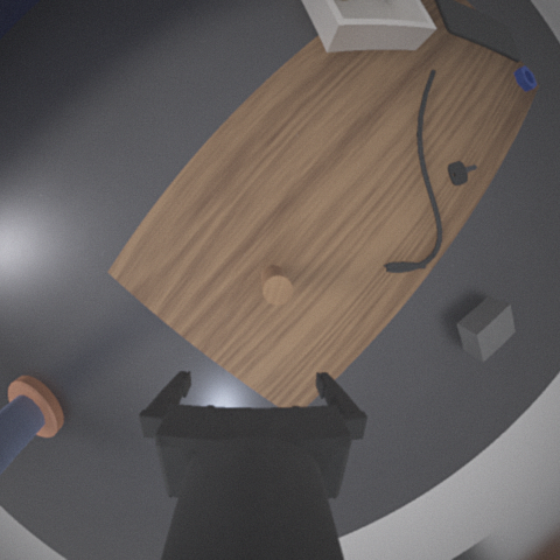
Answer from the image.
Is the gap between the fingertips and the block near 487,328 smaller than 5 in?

No

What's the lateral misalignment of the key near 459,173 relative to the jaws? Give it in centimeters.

Right by 21.5 cm

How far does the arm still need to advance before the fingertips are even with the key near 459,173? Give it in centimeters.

Approximately 9.6 cm

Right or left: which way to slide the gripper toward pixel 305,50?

Right

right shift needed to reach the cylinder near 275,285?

Yes

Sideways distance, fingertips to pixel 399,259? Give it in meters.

Right by 0.142 m

